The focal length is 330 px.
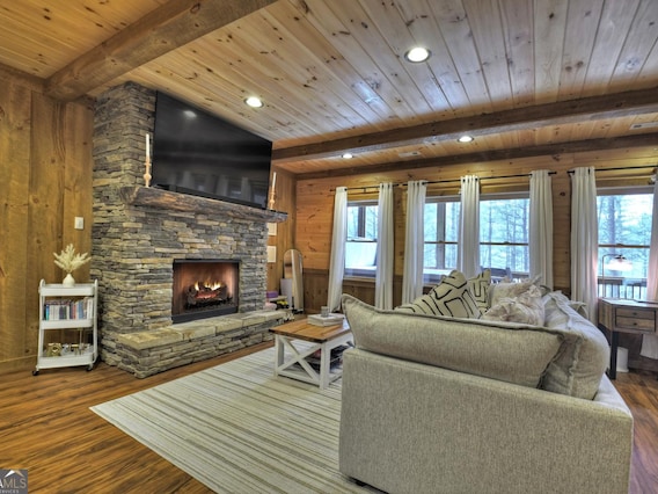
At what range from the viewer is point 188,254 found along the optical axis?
11.8 ft

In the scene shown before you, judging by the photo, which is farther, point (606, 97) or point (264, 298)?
point (264, 298)

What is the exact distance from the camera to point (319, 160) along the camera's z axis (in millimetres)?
5444

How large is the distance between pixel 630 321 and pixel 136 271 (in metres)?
4.93

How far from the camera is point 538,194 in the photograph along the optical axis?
4323mm

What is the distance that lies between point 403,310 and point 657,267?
152 inches

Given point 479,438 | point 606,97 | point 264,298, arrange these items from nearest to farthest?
point 479,438, point 606,97, point 264,298

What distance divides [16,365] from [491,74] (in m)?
4.78

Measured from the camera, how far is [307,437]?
205 cm

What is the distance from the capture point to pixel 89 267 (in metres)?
3.34

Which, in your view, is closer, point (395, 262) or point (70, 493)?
point (70, 493)

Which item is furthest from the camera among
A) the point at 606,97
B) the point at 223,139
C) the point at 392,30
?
the point at 223,139

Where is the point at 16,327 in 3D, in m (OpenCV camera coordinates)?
(-2.82, 0.73, 2.92)

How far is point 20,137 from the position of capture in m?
2.91

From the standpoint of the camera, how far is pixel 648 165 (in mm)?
3913

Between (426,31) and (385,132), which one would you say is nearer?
(426,31)

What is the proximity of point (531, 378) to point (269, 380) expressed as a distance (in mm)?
2185

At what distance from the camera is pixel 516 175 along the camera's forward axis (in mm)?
4539

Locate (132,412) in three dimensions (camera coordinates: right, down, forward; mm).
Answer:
(-1371, 1151, 2272)

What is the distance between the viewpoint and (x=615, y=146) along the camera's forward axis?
4.06 m

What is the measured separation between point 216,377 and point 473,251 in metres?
3.67

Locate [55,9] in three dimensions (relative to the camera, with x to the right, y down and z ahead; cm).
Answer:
(-173, -149, 204)

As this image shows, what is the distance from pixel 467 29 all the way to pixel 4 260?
408 cm
